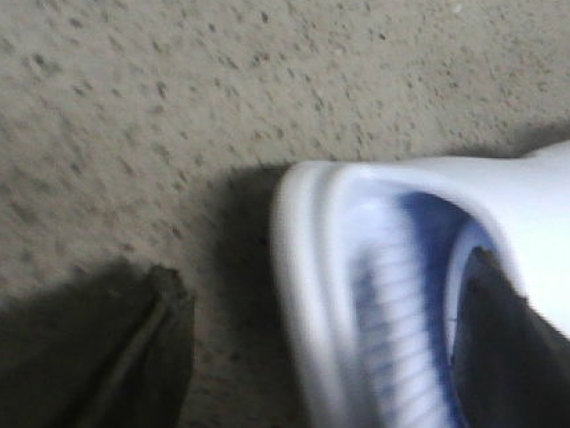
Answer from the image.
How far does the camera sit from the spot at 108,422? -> 8.6cm
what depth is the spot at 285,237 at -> 12.3cm
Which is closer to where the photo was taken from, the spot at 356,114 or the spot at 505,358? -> The spot at 505,358
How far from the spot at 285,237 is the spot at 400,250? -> 3.4cm
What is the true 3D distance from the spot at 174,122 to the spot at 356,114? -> 6.1cm
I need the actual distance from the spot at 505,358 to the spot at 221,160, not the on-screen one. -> 7.9cm
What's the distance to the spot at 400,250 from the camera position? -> 14.4cm
